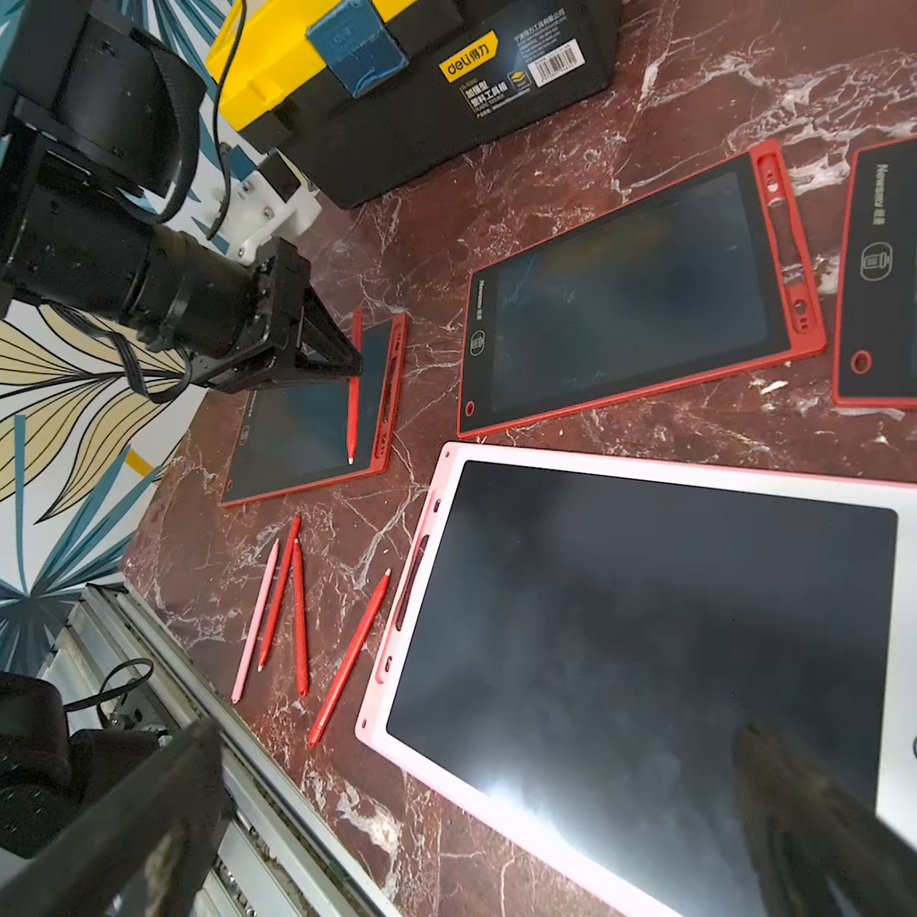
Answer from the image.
sideways move to the pink-and-white tablet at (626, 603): 7.6 centimeters to the right
the red stylus at (381, 590) horizontal side vs hand: Left
tool tip to the pink-and-white tablet along axis: 14.0 centimeters
the red stylus at (381, 590) approach-axis distance ahead of gripper: 21.6 centimeters
